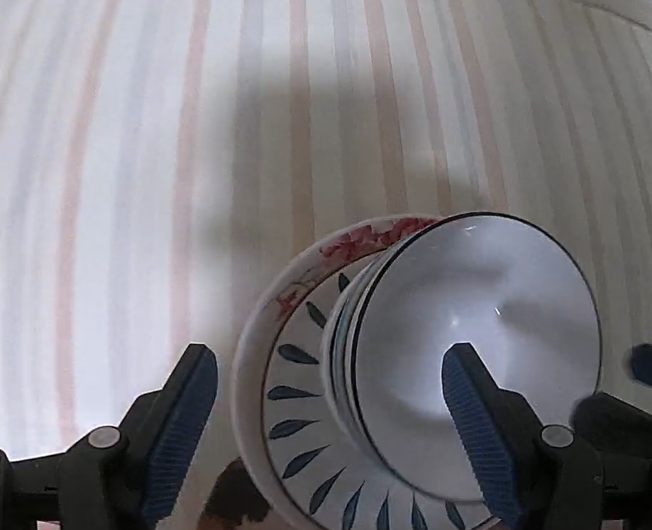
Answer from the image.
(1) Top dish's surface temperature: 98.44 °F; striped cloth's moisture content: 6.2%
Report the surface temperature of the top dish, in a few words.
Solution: 98.44 °F
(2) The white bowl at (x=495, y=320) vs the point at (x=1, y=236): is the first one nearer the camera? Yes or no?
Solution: yes
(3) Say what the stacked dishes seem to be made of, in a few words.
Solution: Glazed ceramic or porcelain
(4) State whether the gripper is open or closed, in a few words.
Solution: It is open
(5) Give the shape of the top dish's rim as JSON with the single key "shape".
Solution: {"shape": "round"}
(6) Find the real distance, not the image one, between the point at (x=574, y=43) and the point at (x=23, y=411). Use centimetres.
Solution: ~56.1 centimeters
